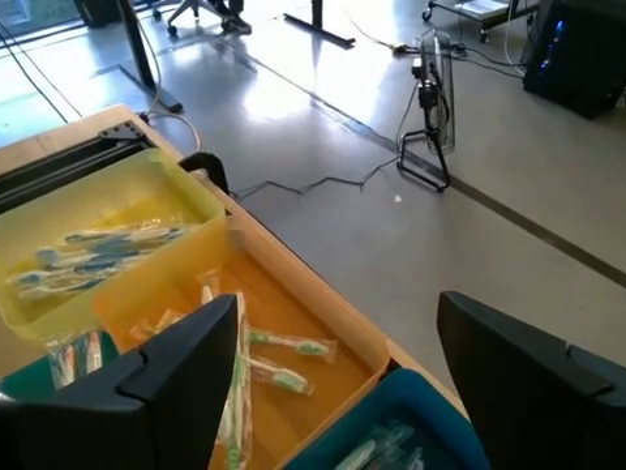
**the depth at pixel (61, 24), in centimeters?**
321.8 centimeters.

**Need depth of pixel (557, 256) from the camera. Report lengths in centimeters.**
166.1 centimeters.

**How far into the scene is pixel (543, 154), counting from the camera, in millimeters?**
2117 millimeters.

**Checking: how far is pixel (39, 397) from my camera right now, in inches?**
14.1 inches.

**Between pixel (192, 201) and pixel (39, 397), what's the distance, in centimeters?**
29.3 centimeters.

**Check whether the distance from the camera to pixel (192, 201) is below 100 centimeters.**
Yes.

